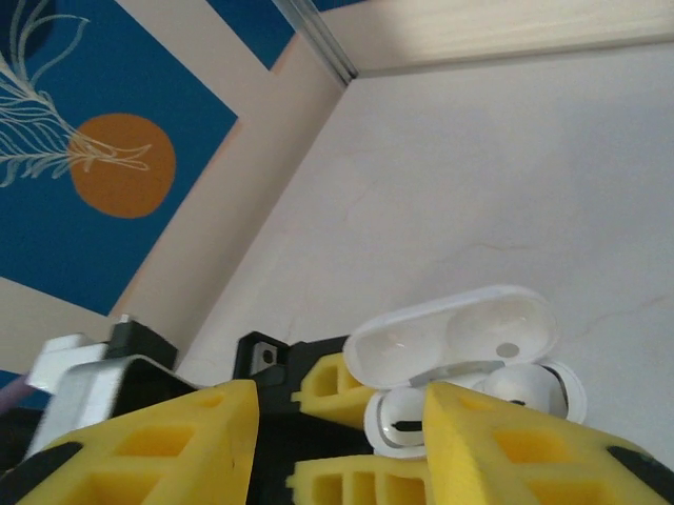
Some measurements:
Q: For alignment with the lid @ (495, 323), what lateral step should the arm take? Give it in inches.
A: right 1.6 inches
Q: From where this photo was taken, how far away is the lid @ (495, 323)? Give it in inches.
A: 4.3 inches
